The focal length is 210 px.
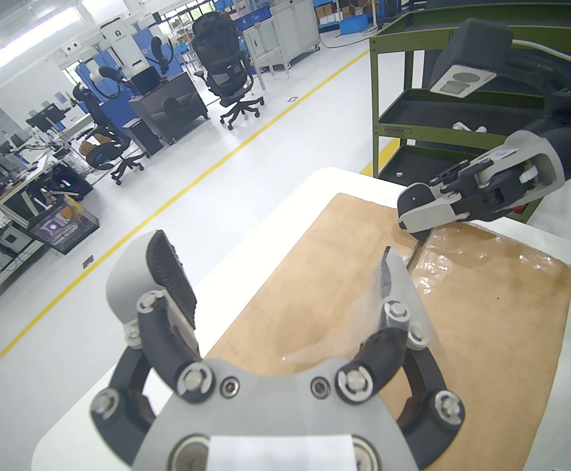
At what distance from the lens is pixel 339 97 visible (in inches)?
93.81

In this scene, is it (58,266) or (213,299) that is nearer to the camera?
(213,299)

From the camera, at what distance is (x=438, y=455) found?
0.052m

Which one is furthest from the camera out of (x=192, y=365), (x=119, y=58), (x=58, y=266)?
(x=119, y=58)

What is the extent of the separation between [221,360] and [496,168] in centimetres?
23.3

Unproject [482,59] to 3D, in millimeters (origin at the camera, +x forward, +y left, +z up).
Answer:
(125, -138, 119)

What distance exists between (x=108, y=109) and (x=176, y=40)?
2.641 metres

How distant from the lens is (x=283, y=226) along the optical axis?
1.736 ft

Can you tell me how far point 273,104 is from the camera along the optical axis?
2.880 metres

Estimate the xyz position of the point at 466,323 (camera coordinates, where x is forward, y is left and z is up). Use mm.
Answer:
(165, -154, -71)

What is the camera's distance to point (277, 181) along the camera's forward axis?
5.775ft

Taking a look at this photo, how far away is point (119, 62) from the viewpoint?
2645 mm

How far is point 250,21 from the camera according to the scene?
283.6cm

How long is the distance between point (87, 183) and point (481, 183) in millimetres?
4445

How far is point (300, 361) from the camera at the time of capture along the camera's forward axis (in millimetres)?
192

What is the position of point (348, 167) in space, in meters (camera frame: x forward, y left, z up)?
(1.575, -0.524, 0.519)

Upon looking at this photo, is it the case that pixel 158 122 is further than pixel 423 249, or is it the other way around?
pixel 158 122

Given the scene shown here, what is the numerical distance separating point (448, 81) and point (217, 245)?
1.483 meters

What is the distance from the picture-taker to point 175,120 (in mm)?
3075

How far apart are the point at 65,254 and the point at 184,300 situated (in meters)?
3.118

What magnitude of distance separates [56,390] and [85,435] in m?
1.412

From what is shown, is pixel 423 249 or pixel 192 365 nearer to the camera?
pixel 192 365

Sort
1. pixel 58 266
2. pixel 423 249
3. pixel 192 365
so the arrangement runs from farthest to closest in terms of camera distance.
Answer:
pixel 58 266 > pixel 423 249 > pixel 192 365
